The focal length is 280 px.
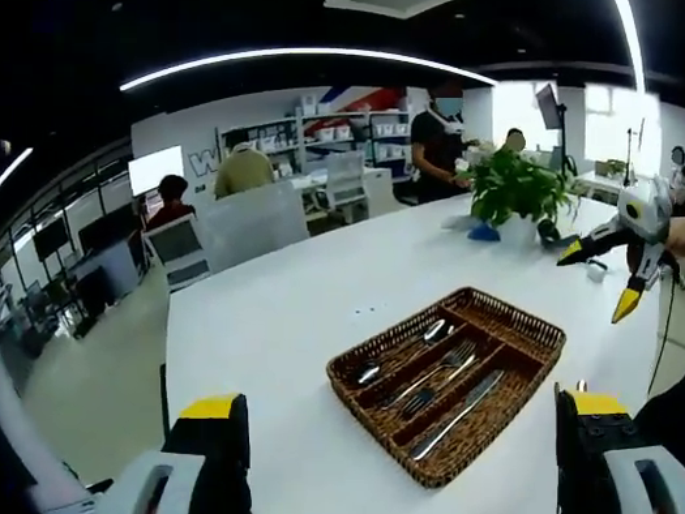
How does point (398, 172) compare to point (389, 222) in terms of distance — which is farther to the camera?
point (398, 172)

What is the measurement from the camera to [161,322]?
229.2 centimetres

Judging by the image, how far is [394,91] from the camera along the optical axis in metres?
5.24

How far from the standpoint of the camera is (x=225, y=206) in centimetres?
105.7

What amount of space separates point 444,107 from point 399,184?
0.71m

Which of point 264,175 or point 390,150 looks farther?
point 390,150

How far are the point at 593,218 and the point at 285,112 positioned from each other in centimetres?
509.9

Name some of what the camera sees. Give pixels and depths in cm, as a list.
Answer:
- white tabletop (277, 312): 66.7 cm

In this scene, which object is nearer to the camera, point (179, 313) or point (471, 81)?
point (179, 313)

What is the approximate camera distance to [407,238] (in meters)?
1.00

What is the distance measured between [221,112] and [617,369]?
18.444 ft

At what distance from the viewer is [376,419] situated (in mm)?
344

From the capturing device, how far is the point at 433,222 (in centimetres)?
112.5

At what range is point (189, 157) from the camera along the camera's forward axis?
4269 millimetres

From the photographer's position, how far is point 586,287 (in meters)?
0.51

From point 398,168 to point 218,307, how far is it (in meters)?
5.16

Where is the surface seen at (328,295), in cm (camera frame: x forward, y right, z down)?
(70.3, -3.7, 9.8)

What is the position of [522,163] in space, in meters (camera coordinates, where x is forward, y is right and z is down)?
(0.664, 0.522, -0.297)
